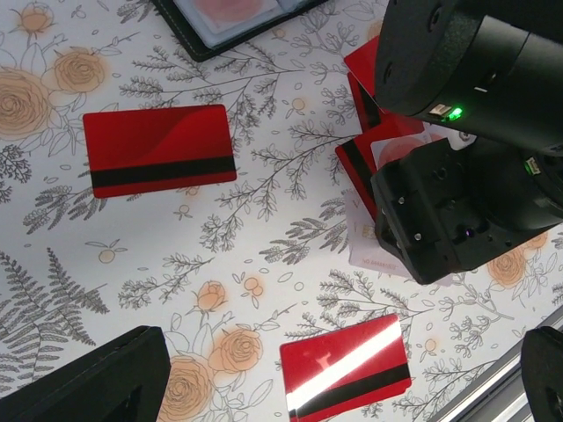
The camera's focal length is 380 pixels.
Input: To tow the red card seen at 159,149 toward the nearer side edge of the picture, do you pull it right?
(A) no
(B) yes
Output: A
Input: If the robot turns its camera a little to the left, does the red card seen at 159,149 move toward the middle of the view?
(A) yes
(B) no
Output: A
